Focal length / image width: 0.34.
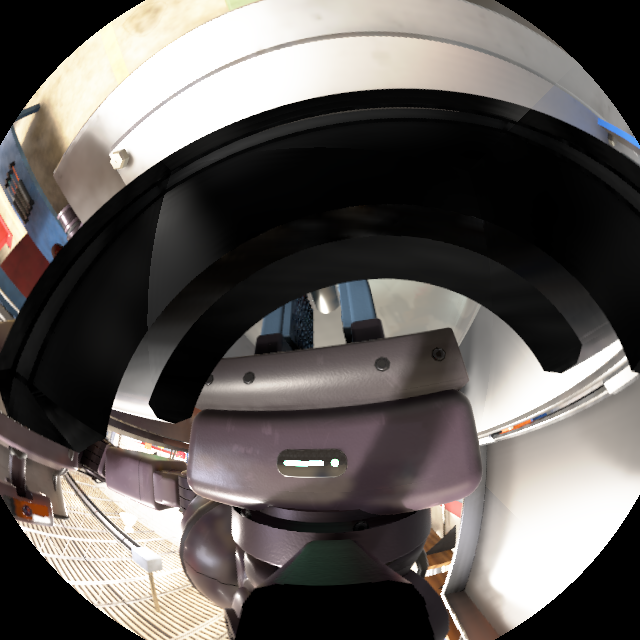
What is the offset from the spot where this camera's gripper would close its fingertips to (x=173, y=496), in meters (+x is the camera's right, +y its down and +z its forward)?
(-0.250, 0.325, 0.097)

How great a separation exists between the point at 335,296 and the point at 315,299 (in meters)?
0.01

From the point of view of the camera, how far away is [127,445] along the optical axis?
603.1cm

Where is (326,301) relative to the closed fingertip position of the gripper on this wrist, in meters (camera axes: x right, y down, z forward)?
(0.002, 0.016, -0.006)

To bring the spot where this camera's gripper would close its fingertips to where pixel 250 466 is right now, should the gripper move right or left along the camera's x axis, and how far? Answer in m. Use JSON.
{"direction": "left", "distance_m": 0.022}

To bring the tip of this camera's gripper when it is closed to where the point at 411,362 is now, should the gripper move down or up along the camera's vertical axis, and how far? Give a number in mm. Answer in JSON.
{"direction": "down", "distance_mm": 39}

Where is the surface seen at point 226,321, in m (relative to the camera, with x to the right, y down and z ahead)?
(-0.009, 0.000, 0.020)

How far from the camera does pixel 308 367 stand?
0.07 meters

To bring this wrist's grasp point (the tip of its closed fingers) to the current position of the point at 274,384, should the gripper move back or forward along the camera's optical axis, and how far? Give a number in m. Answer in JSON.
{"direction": "back", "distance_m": 0.063}

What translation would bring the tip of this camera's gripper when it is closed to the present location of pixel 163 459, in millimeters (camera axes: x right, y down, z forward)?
(-315, 306, 169)

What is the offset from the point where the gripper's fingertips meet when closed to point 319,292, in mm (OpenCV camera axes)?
(-2, 12, -12)

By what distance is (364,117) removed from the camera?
2.86 inches

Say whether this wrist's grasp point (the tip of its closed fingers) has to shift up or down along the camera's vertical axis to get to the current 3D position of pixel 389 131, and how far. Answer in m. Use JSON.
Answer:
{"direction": "up", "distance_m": 0.031}

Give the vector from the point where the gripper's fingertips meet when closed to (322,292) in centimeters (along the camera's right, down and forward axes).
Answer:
(0.0, 1.2, -1.3)

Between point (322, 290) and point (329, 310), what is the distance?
0.02 meters

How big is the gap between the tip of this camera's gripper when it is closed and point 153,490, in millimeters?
448

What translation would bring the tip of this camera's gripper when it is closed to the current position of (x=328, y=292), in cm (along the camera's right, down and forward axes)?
(0.3, 1.1, -1.1)

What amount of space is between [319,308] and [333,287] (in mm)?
17

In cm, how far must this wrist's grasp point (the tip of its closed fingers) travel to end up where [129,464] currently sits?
48.4

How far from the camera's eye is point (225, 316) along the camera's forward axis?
21 mm
